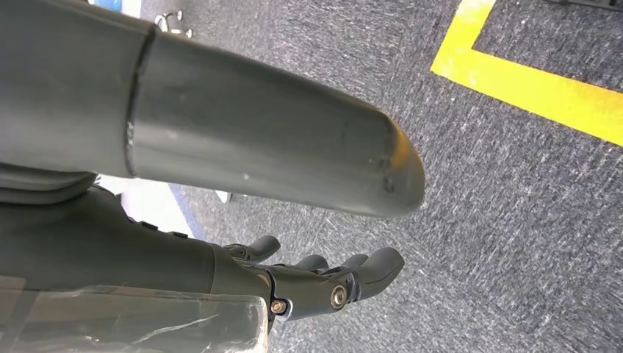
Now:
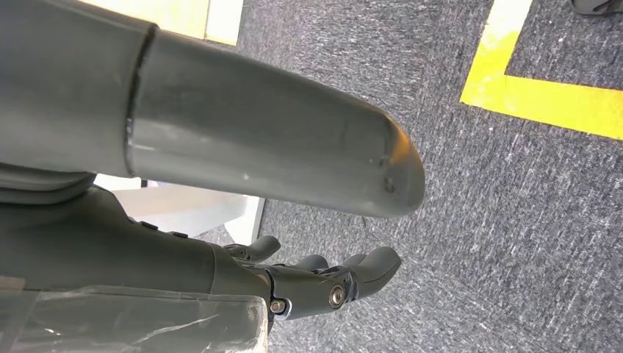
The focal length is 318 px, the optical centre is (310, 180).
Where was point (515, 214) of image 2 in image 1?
[461, 178]
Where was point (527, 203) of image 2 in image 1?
[472, 169]
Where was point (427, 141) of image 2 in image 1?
[396, 105]
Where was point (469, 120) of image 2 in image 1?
[436, 89]
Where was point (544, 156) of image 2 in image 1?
[492, 128]
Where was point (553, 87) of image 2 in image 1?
[510, 66]
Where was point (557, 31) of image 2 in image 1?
[522, 13]
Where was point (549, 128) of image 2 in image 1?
[500, 104]
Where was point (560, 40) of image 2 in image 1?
[522, 22]
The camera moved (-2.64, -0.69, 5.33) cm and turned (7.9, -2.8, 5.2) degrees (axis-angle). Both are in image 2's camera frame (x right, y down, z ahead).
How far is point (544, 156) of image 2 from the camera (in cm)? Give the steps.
In image 1: (492, 128)
Lens distortion: small
Corrected for the turn = (492, 128) rotated by (-7.9, 2.8, -5.2) degrees = (506, 154)
Parallax in x = 506 − 544 = -38 px
Pixels from centre = 506 − 310 = 196 px
Depth = (focal length × move right − pixels from centre × move ahead) / parallax = (318 × (-2.64) − 196 × 5.33) / (-38) = (-839.52 − 1044.68) / (-38) = -1884.2 / (-38) = 49.6 cm
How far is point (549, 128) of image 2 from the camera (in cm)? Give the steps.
In image 1: (500, 104)
Lens distortion: small
Corrected for the turn = (500, 104) rotated by (-7.9, 2.8, -5.2) degrees = (510, 130)
Parallax in x = 510 − 549 = -39 px
Pixels from centre = 510 − 310 = 200 px
Depth = (focal length × move right − pixels from centre × move ahead) / parallax = (318 × (-2.64) − 200 × 5.33) / (-39) = (-839.52 − 1066) / (-39) = -1905.52 / (-39) = 48.9 cm
